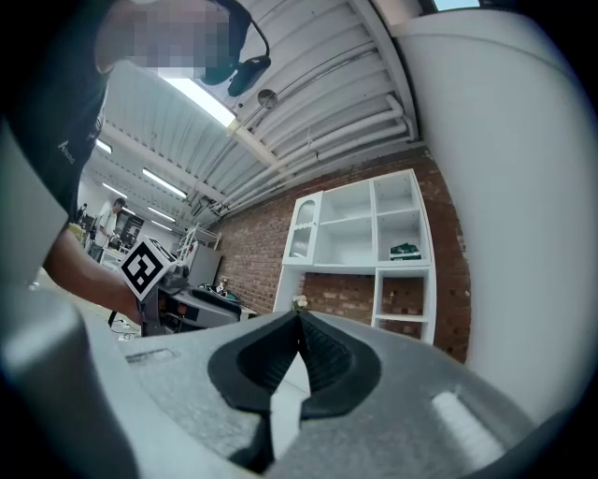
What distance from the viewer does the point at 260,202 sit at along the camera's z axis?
8.818ft

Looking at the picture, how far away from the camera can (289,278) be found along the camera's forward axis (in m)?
1.205

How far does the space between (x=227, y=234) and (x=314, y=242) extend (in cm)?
275.4

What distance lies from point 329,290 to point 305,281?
0.913 feet

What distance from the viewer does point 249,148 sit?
1789 mm

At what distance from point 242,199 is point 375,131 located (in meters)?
2.458

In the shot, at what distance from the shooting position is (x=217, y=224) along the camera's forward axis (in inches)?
157.41

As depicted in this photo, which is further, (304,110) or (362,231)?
(304,110)

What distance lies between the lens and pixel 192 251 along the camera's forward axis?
7.856ft

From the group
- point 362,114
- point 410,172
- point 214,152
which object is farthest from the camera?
point 214,152

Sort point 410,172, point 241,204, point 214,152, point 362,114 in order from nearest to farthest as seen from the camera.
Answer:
point 410,172, point 362,114, point 214,152, point 241,204

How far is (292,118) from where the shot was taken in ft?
4.866

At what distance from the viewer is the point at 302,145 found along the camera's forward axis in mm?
1817

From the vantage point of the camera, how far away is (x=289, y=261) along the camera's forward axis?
3.701ft

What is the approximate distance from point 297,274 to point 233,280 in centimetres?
147.0

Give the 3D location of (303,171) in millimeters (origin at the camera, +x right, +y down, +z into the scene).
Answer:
(50, -979, 1917)

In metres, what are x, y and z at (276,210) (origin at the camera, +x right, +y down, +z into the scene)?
(-0.380, -0.473, 2.219)

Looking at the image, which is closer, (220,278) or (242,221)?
(220,278)

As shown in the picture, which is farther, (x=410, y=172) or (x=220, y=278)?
(x=220, y=278)

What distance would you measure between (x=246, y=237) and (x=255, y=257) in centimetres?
60.8

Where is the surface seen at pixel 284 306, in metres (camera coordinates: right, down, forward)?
(-0.129, 0.569, 1.124)

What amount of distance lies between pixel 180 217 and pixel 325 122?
21.465 feet

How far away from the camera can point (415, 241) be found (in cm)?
82.1
